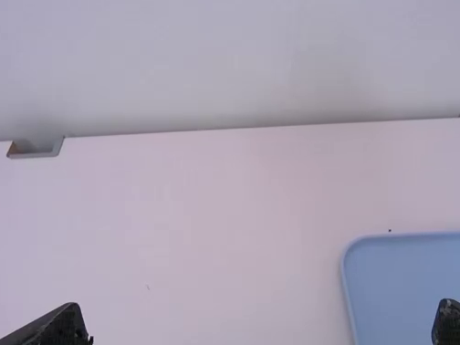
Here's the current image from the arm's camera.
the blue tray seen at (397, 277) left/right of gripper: right
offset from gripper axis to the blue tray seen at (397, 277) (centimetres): 13.2 right, 15.0 down
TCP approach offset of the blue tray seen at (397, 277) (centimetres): 20.1
